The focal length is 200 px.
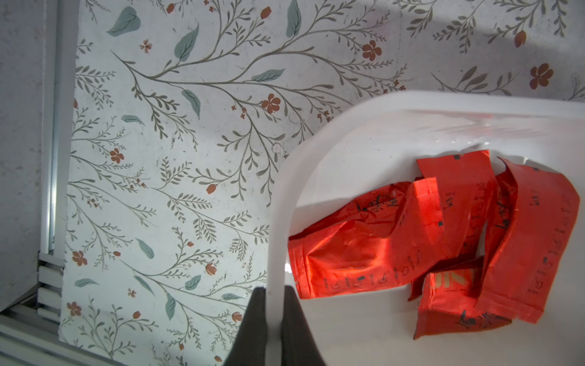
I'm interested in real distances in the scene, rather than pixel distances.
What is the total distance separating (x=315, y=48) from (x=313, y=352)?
0.629 ft

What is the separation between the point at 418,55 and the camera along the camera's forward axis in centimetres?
16.6

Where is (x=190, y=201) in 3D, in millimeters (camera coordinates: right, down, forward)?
(-91, 19, 209)

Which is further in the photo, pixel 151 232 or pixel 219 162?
pixel 151 232

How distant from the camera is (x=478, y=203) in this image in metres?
0.146

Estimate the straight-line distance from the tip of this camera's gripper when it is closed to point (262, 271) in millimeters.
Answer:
123

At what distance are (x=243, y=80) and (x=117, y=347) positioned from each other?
328mm

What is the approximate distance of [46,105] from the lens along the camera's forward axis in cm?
23.8

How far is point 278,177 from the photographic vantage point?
0.191 m

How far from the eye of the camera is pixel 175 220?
0.214m

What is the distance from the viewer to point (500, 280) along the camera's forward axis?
0.453 ft

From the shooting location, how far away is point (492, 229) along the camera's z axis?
139 millimetres

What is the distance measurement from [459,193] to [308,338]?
0.152m

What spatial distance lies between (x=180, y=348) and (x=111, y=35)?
1.044ft

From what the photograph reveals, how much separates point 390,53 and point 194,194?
0.698 feet

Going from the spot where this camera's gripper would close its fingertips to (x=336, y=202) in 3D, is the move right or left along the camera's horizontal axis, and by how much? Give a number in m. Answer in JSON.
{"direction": "right", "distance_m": 0.045}

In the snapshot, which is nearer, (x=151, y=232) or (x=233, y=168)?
(x=233, y=168)

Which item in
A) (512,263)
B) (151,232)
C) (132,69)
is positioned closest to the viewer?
(512,263)

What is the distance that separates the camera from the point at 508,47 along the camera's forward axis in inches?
6.22

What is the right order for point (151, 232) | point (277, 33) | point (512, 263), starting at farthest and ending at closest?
point (151, 232)
point (277, 33)
point (512, 263)

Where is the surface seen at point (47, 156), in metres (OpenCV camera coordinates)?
(-0.277, -0.028, 0.243)

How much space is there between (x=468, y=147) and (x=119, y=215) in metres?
0.339

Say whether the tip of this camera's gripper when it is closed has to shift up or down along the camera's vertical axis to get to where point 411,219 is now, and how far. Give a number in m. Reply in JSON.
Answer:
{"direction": "up", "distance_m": 0.025}

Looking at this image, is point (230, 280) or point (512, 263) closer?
point (512, 263)

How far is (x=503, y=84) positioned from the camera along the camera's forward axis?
162mm

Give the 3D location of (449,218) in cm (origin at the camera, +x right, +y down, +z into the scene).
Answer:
(12.2, 2.5, 14.6)

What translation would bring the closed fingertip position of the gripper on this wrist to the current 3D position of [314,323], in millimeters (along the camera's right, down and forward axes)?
(27, 55, 67)
